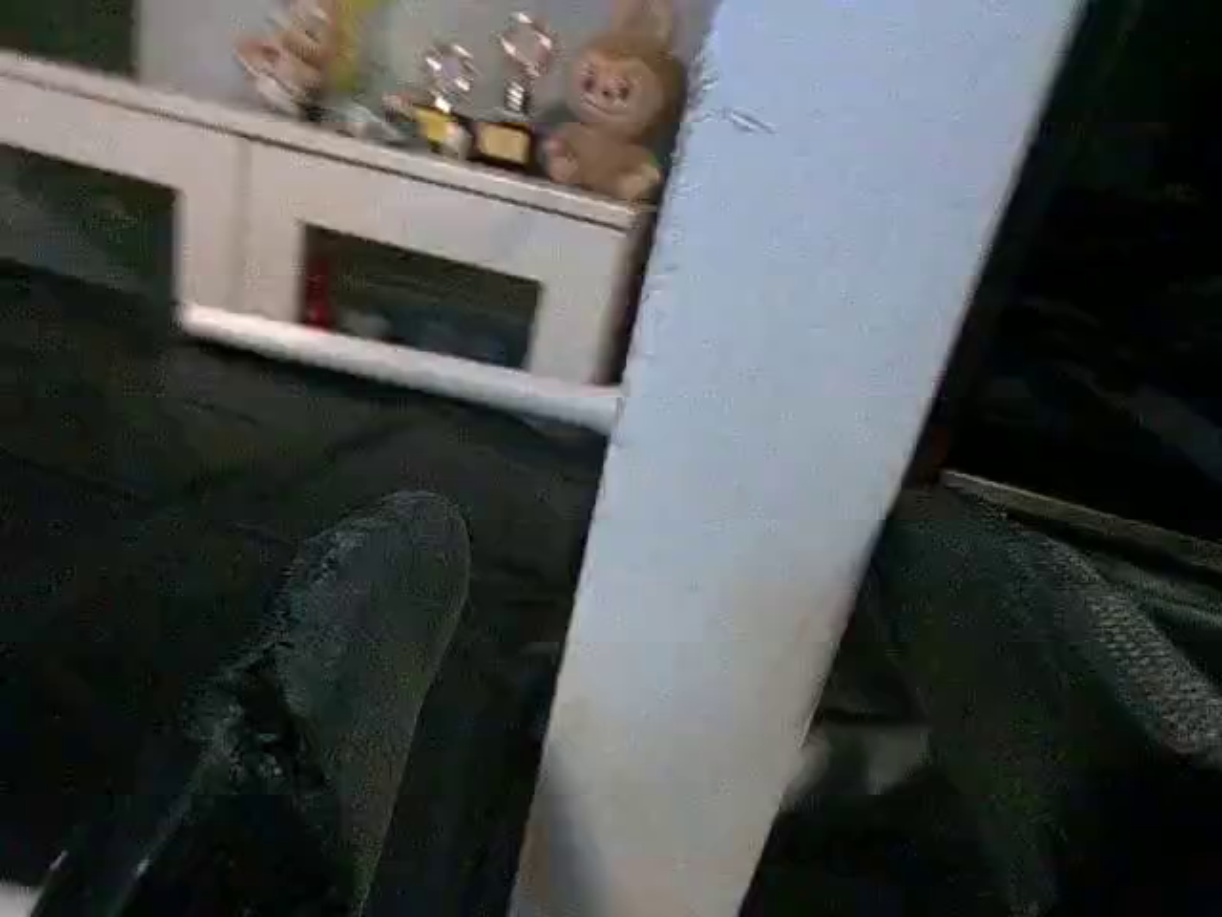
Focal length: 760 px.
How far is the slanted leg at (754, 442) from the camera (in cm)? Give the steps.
Actual size: about 3.5 cm
Edge pixels: (624, 394), (896, 495)
Size in the image = sqrt((896 - 624)^2 + (495 - 394)^2) = 290 px
Depth = focal length * actual size / size in the image = 760 * 3.5 / 290 = 9.2 cm
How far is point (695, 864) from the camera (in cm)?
10.6
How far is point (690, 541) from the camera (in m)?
0.09
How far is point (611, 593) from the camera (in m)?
0.10
